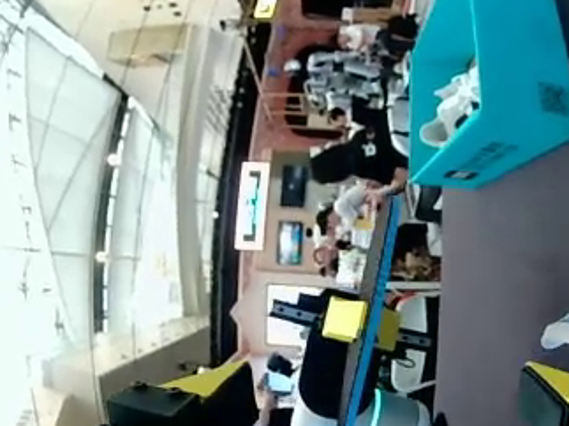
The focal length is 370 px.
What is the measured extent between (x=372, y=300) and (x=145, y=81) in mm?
7412

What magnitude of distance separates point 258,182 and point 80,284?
4.08m

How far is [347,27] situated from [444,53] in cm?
463.9

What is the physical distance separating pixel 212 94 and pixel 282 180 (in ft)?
8.28

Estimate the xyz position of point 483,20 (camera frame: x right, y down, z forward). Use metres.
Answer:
(0.224, -0.243, 0.360)

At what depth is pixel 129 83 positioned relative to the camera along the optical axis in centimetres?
650.6

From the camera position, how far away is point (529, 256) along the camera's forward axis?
17.65 inches

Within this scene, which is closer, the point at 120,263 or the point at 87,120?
the point at 87,120

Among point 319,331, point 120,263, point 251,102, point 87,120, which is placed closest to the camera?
point 319,331

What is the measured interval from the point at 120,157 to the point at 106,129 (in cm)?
59.7

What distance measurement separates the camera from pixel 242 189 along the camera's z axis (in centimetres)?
778.8

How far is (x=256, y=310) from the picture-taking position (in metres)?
7.41

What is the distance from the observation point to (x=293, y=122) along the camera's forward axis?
7746 millimetres

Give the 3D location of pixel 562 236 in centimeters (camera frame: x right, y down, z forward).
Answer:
(34.0, 2.7, 36.4)

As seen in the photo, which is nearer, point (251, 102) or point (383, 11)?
point (383, 11)

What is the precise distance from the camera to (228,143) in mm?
7993

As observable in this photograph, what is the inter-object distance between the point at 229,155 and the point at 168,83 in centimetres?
212.2

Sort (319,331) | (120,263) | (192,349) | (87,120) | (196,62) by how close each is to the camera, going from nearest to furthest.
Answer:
(319,331) < (87,120) < (120,263) < (196,62) < (192,349)

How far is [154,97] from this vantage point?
6.65 m

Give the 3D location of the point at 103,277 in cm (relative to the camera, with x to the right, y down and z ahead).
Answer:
(-322.2, 101.9, 584.9)

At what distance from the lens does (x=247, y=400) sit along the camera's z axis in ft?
0.34

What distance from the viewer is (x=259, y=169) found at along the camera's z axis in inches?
303.48

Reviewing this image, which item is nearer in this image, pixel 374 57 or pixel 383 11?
pixel 374 57
